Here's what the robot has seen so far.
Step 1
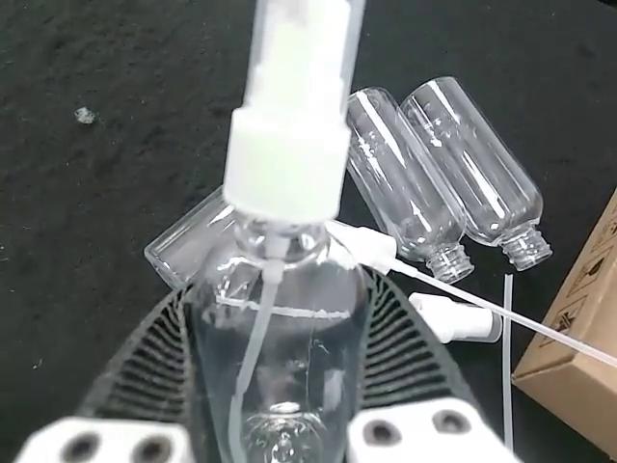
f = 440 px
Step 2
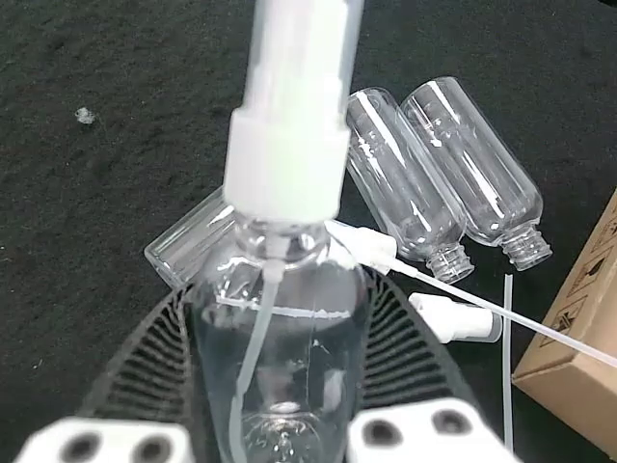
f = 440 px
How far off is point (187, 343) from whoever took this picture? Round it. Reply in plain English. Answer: 0.10 meters, roughly.
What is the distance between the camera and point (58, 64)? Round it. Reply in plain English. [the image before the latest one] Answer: About 0.30 meters from the camera.
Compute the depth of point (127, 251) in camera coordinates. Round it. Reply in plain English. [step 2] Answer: Its depth is about 0.23 meters.
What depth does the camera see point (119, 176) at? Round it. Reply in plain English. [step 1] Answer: The depth is 0.26 meters.
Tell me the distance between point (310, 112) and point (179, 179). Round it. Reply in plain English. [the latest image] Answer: Just about 0.19 meters.
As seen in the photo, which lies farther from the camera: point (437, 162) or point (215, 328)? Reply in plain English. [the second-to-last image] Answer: Point (437, 162) is more distant.
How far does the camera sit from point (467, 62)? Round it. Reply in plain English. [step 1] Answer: It's roughly 0.31 meters from the lens.
